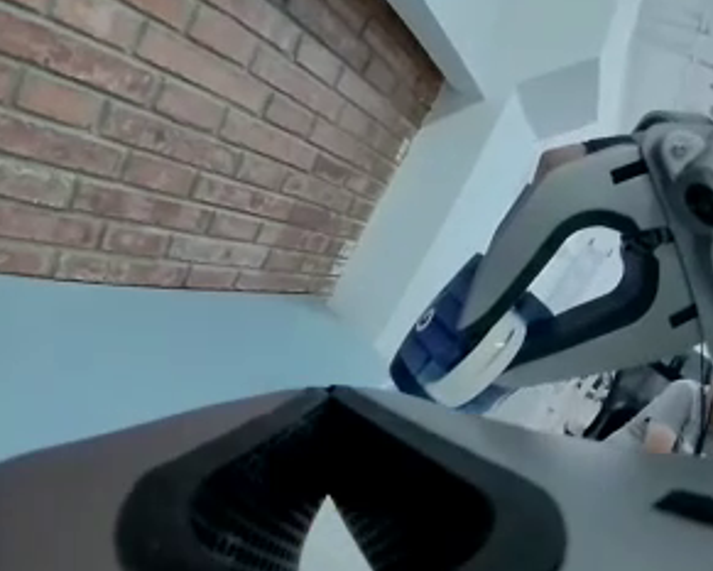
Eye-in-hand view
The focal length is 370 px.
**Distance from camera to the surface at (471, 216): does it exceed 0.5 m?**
yes

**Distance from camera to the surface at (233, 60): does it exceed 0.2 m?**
yes

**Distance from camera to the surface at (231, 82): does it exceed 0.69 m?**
no

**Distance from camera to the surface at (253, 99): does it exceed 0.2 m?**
yes

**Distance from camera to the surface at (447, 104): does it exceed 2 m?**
no

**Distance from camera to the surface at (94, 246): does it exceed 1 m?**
no

